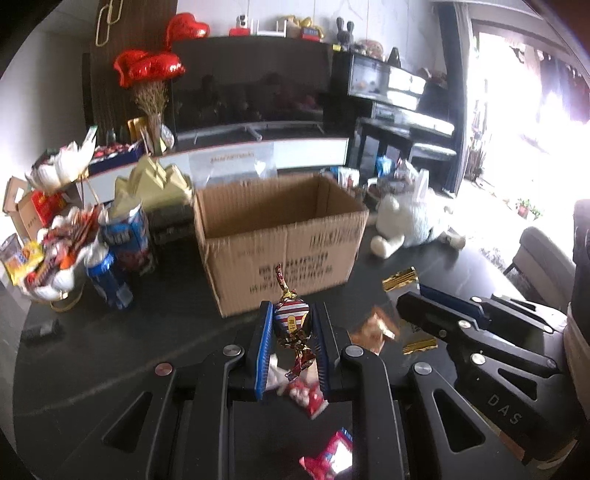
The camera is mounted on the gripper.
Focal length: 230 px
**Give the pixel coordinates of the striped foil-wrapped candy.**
x=291, y=323

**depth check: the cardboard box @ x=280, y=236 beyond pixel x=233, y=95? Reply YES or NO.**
NO.

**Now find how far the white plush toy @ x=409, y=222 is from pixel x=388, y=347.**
About 28.6 cm, straight-line.

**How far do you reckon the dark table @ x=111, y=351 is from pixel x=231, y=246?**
About 28.2 cm, straight-line.

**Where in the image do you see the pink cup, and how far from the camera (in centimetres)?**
I can't answer that: there isn't a pink cup in the photo.

